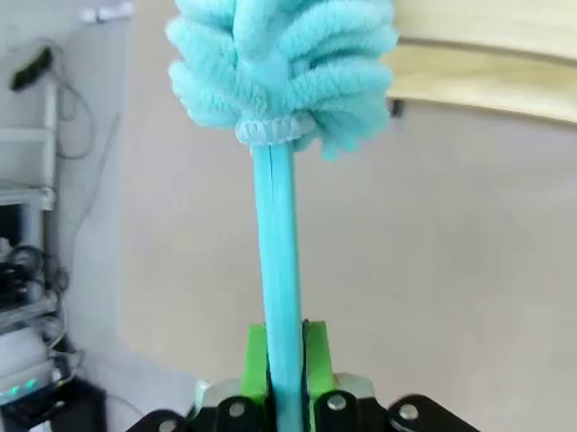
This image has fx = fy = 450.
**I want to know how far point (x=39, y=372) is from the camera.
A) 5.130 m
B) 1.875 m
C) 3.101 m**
B

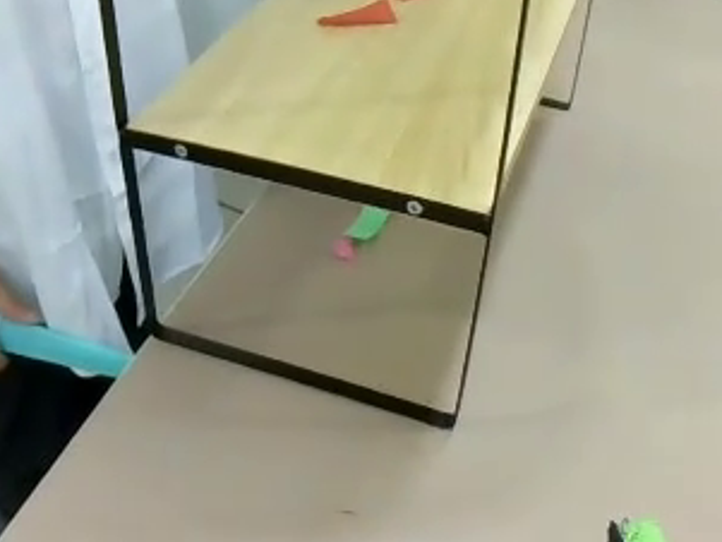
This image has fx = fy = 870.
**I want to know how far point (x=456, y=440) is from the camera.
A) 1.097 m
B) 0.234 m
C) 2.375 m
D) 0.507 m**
D

